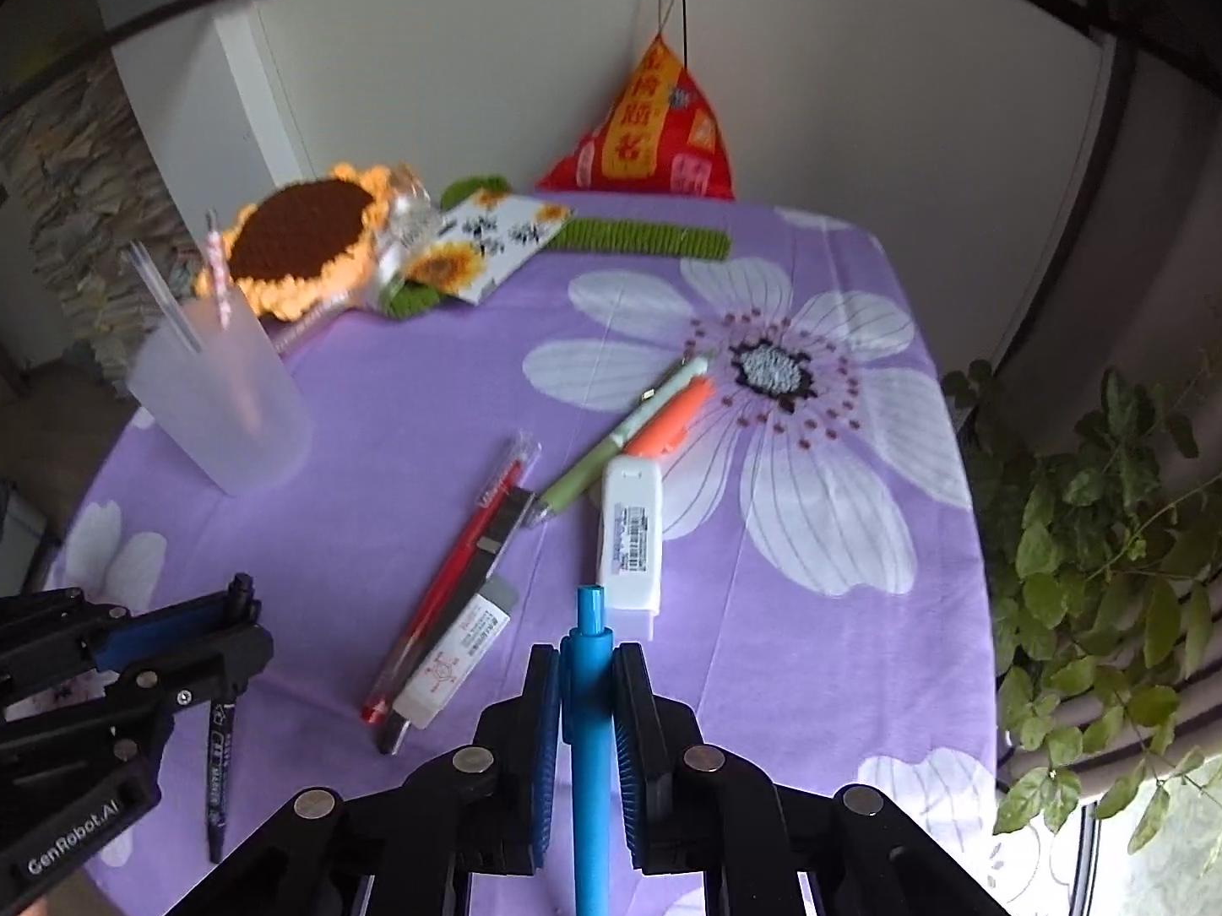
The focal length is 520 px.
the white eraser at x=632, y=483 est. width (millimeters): 23
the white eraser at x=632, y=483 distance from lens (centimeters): 21.0
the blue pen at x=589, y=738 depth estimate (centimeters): 11.4
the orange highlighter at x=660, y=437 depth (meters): 0.232
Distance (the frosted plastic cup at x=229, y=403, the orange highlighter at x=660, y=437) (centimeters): 20.6
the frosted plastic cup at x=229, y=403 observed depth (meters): 0.201
